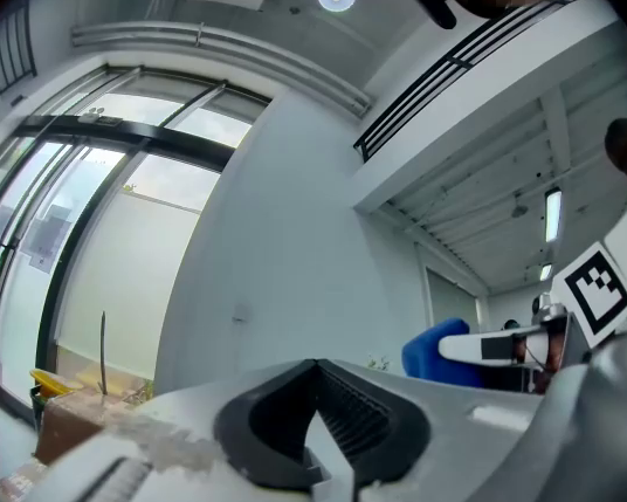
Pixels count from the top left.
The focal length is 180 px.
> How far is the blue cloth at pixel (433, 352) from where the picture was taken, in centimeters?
16.1
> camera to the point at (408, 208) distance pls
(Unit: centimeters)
187.5
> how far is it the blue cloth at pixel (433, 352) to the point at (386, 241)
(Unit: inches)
66.0
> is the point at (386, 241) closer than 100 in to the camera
Yep
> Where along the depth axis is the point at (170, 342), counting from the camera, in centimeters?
60.0
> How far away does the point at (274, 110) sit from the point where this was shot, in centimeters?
171.6
